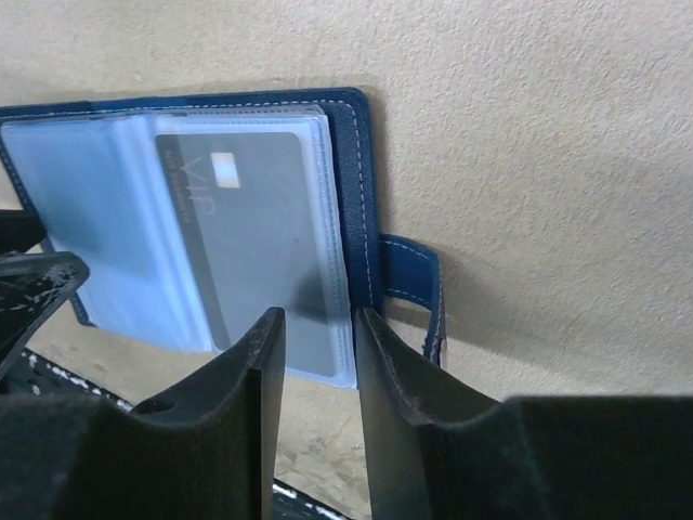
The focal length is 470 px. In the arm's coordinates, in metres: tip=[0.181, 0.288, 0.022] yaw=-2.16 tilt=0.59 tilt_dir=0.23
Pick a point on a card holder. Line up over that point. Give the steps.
Card holder: at (391, 264)
Spot straight below the gripper: (326, 307)
Offset right in the picture ~ 0.019 m
Offset up in the picture ~ 0.018 m
Picture right, in the arm's axes = (cos(yaw), sin(yaw)) = (cos(-2.16), sin(-2.16)) = (-0.556, -0.831)
Picture up, in the arm's axes = (-sin(yaw), cos(yaw)) = (0.831, -0.556)
Move = offset right * picture right + offset up * picture up = 0.019 * (-0.556, -0.831) + 0.018 * (0.831, -0.556) = (0.004, -0.026) m
Goal = tip + move = (0.181, 0.288) + (0.004, -0.026) = (0.185, 0.262) m
Length of the move = sqrt(0.004**2 + (-0.026)**2) = 0.026 m
Lined up already (within 0.02 m)? 0.026 >= 0.02, so no
